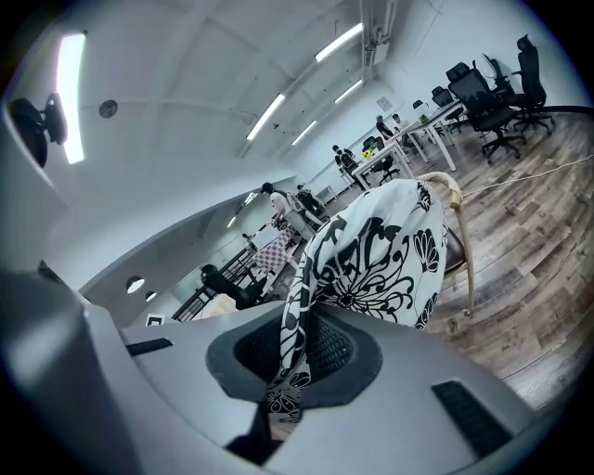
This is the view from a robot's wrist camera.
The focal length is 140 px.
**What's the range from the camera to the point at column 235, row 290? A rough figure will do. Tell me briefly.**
About 157 cm.

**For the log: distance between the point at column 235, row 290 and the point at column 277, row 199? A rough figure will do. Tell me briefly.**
I get 157 cm.

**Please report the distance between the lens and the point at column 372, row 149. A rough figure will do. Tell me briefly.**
About 215 cm from the camera.

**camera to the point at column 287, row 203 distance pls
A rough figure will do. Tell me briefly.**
About 241 cm from the camera.

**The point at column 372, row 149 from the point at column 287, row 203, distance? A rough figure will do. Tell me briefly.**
Estimated: 183 cm.

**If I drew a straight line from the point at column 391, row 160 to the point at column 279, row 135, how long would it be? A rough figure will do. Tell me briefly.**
Roughly 424 cm.

